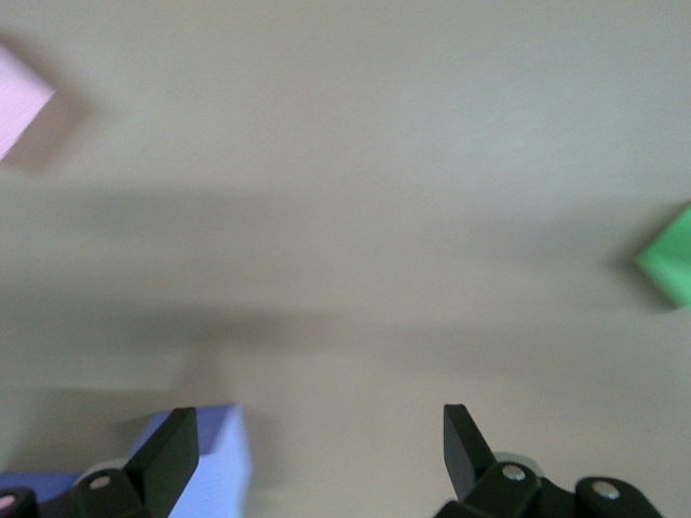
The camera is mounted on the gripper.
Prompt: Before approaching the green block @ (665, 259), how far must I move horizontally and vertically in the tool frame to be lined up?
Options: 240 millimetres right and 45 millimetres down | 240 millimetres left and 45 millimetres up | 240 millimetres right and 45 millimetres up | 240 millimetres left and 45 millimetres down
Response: 240 millimetres right and 45 millimetres up

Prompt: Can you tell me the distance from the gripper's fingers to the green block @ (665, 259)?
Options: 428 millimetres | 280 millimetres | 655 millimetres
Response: 280 millimetres

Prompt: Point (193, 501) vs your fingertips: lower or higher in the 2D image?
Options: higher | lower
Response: lower

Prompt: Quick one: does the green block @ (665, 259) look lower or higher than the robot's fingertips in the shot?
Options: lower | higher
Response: higher

